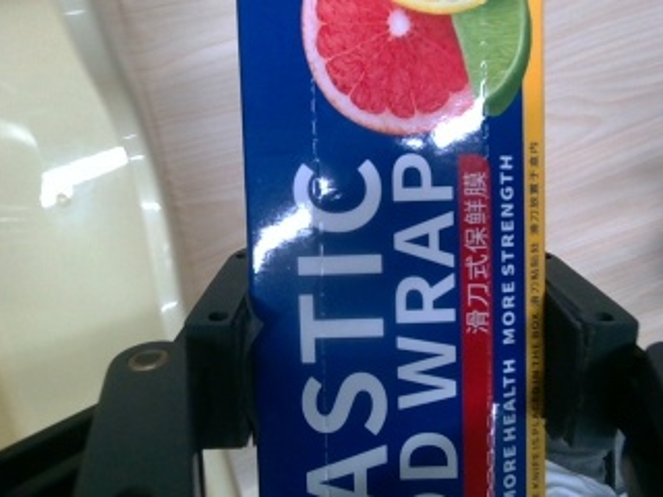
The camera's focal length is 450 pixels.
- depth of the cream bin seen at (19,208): 306 mm
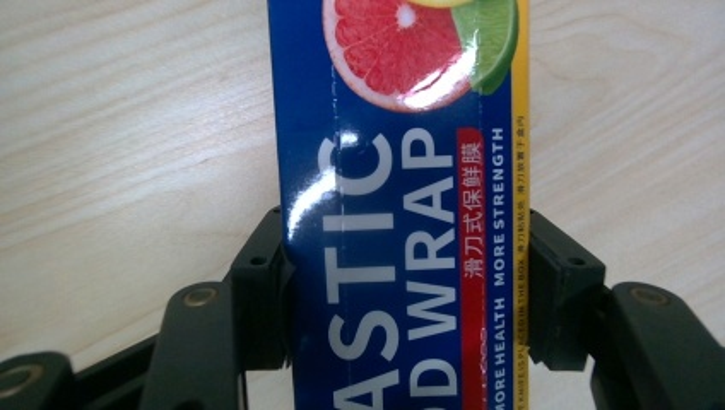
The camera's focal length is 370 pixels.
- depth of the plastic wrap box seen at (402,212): 79 mm
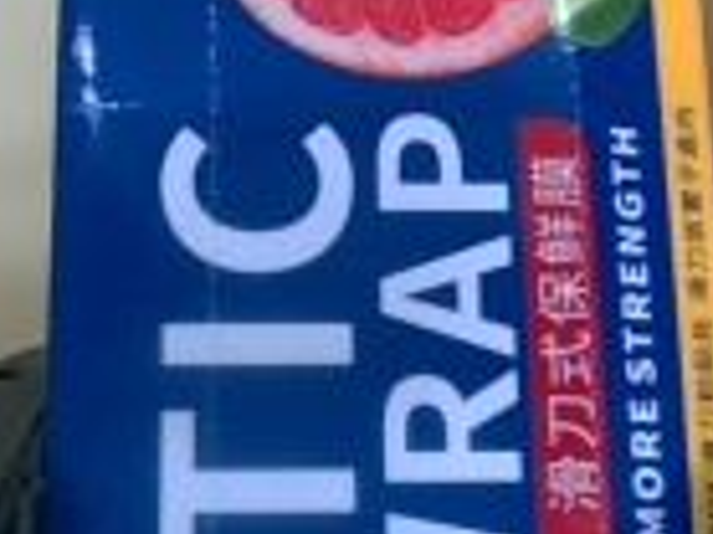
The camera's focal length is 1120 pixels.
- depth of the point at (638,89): 89 mm
